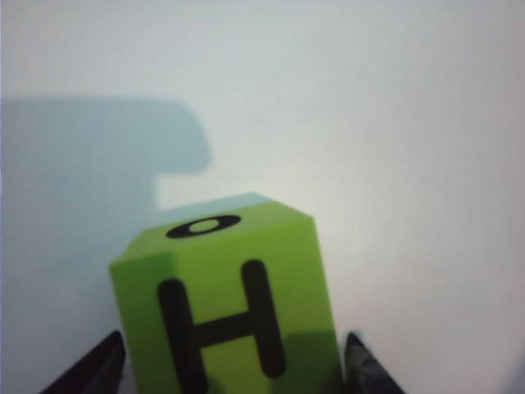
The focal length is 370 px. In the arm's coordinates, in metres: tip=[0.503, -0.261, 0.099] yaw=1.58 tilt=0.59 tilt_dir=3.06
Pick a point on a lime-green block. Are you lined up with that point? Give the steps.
Lime-green block: pixel (223, 295)
Going straight down, the gripper lands at: (233, 347)
Error right in the picture ≈ -0.003 m
Error up in the picture ≈ 0.014 m
Picture right, in the arm's axes = (cos(yaw), sin(yaw)) = (cos(1.58), sin(1.58)) = (-0.009, 1.000)
Picture up, in the arm's axes = (-sin(yaw), cos(yaw)) = (-1.000, -0.009)
Move = error right × picture right + error up × picture up = -0.003 × (-0.009, 1.000) + 0.014 × (-1.000, -0.009) = (-0.014, -0.003) m
Target = tip + move = (0.503, -0.261) + (-0.014, -0.003) = (0.489, -0.264) m
Length of the move = √((-0.014)² + (-0.003)²) = 0.014 m
Lined up (within 0.02 m)? 0.014 < 0.02, so yes
